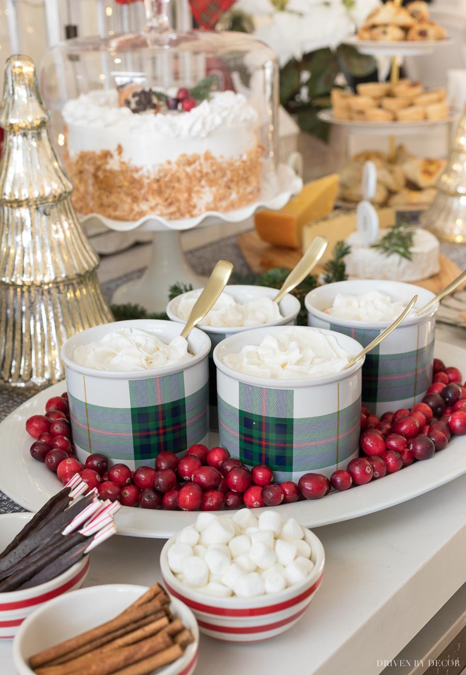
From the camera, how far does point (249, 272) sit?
4.10 ft

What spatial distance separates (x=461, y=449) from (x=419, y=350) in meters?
0.10

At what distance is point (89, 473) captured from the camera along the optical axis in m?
0.55

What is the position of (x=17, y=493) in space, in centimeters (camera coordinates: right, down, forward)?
(-16, 12, 55)

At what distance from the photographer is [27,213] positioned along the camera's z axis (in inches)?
30.2

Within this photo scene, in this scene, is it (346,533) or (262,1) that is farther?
(262,1)

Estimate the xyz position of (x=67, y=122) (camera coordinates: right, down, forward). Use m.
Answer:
(-0.22, -0.29, 1.01)

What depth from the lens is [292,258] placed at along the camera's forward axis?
1248mm

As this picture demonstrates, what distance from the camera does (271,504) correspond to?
20.9 inches

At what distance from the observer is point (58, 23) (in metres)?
1.21

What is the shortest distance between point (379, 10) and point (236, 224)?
549 mm

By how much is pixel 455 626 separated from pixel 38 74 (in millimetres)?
945

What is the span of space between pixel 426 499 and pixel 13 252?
477 millimetres

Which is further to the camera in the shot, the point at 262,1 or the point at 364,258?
the point at 262,1

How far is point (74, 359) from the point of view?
0.59m

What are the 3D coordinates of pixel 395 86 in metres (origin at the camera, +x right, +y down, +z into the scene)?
(0.36, -0.56, 1.66)

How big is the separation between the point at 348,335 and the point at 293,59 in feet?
3.96

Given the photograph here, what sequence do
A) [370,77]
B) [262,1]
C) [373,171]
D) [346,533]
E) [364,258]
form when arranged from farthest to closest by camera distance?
[370,77] > [262,1] > [373,171] > [364,258] > [346,533]

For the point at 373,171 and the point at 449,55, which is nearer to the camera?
the point at 373,171

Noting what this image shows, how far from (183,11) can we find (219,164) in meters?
0.58

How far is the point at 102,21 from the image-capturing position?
134 cm

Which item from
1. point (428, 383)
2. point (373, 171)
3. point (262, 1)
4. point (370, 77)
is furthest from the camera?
point (370, 77)

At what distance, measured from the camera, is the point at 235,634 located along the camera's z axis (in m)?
0.43
